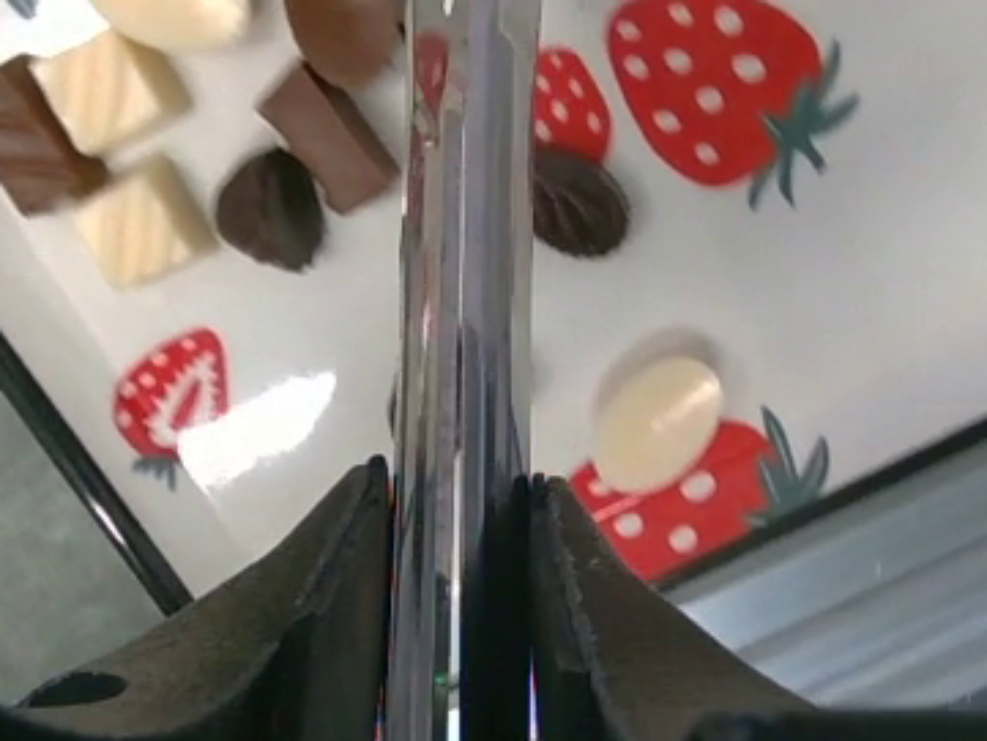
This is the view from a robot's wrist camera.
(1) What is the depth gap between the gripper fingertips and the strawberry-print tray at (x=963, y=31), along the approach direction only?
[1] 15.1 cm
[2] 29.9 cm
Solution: 1
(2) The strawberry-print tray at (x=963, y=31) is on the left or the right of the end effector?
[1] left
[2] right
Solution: 2
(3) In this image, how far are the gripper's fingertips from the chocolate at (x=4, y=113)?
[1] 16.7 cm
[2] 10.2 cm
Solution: 1
